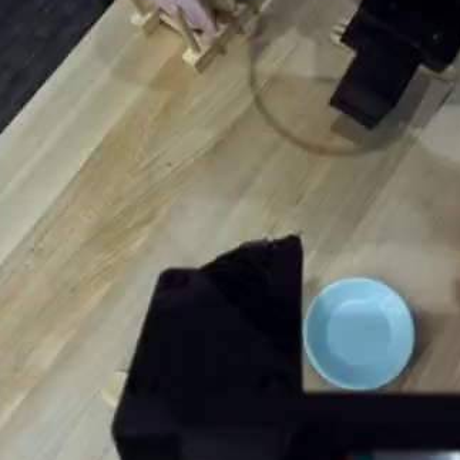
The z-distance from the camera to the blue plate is 37.7 centimeters.
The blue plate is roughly 7.7 centimeters across.
